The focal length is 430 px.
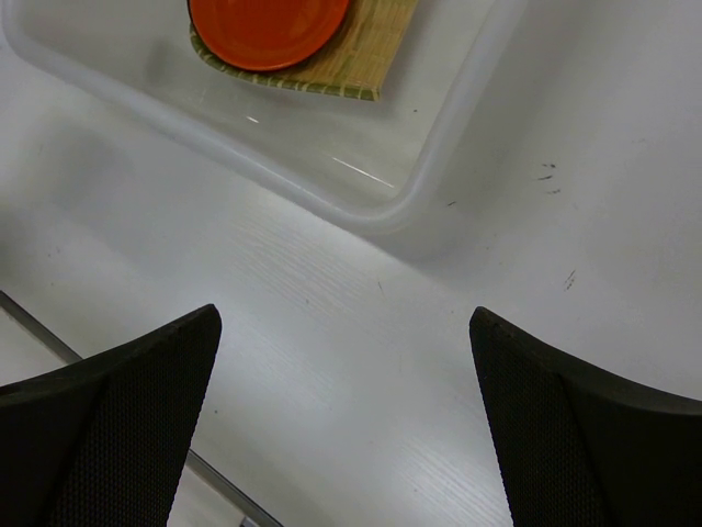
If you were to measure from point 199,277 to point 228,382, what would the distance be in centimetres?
10.9

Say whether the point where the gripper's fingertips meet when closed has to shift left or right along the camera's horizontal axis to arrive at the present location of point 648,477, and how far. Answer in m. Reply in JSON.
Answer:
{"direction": "right", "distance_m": 0.045}

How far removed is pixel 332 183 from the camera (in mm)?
401

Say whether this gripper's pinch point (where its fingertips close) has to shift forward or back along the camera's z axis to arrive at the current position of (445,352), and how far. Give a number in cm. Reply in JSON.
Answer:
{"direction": "forward", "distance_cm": 22.4}

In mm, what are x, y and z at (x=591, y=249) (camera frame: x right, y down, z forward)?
(188, -9, 349)

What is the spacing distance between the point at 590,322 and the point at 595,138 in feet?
0.494

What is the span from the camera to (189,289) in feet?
1.434

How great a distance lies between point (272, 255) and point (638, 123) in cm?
33.6

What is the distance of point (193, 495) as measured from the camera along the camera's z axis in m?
0.419

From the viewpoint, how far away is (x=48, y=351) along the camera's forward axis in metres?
0.469

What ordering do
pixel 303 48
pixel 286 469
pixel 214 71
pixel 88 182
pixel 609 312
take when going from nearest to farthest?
1. pixel 609 312
2. pixel 303 48
3. pixel 286 469
4. pixel 214 71
5. pixel 88 182

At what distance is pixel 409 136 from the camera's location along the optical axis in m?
0.385

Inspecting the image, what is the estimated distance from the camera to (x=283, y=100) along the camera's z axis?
0.419m

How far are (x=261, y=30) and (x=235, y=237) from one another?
19.3cm

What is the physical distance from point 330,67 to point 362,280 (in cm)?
19.0

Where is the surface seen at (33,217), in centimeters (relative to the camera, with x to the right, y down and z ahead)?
(-37.9, -4.9, 49.2)

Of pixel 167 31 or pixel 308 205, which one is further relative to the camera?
pixel 167 31

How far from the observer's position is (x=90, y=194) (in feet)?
1.552

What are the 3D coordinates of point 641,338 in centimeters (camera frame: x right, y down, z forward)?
(22.1, 6.2, 33.7)

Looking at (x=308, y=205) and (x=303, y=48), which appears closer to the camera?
(x=308, y=205)

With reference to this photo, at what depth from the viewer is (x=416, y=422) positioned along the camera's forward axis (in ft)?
1.234

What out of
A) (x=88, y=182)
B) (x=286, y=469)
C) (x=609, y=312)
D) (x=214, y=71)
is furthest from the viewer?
(x=88, y=182)

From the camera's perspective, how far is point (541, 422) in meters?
0.090

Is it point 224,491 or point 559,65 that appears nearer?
point 559,65

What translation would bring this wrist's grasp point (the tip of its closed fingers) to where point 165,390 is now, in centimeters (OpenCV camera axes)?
(-4.3, 1.4, -4.1)

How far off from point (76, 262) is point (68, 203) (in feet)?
0.224

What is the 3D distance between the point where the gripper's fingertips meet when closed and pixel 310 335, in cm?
26.3
